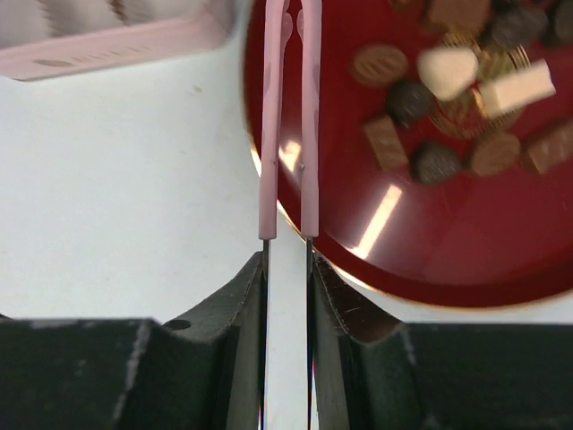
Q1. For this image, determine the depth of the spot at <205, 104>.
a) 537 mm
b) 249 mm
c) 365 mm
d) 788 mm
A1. b) 249 mm

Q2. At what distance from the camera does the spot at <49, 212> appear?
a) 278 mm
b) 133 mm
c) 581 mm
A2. a) 278 mm

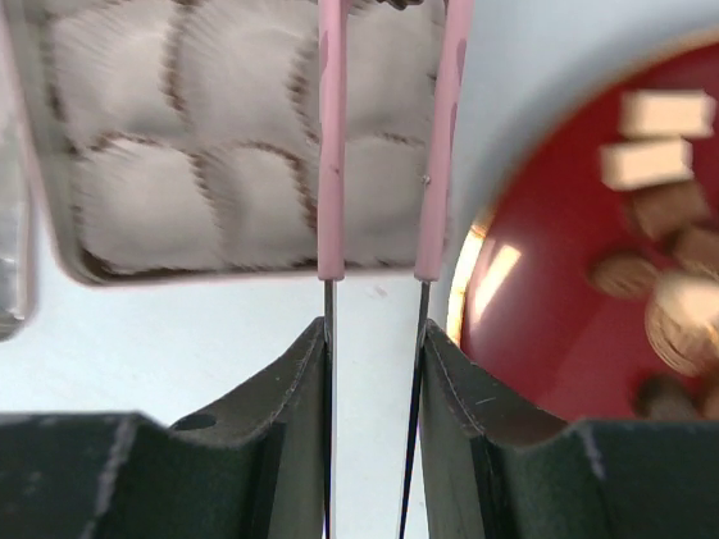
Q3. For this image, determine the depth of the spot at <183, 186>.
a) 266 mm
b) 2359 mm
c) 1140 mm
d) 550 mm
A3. a) 266 mm

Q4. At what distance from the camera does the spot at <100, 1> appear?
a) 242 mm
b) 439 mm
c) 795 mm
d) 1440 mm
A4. a) 242 mm

